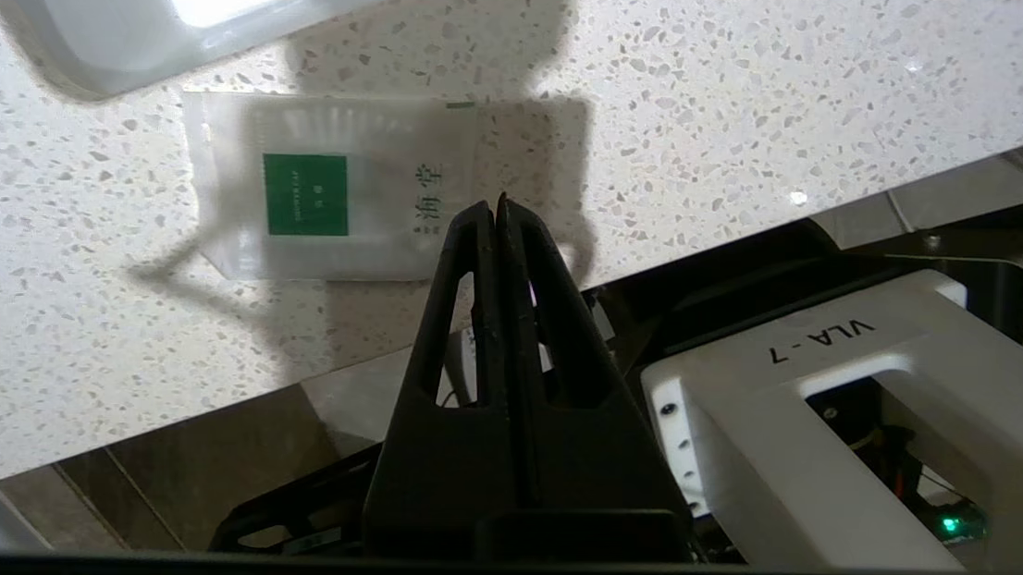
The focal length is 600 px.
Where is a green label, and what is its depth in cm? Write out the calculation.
Pixel: (302, 177)
Edge pixels: (265, 195), (347, 195)
Span in the image = 347 - 265 = 82 px
True span ≈ 2.8 cm
Distance = focal length × true span / span in the image = 600 × 2.8 / 82 = 20.5 cm
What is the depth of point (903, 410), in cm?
36.1
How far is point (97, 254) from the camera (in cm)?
22.0
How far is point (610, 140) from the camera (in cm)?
22.0
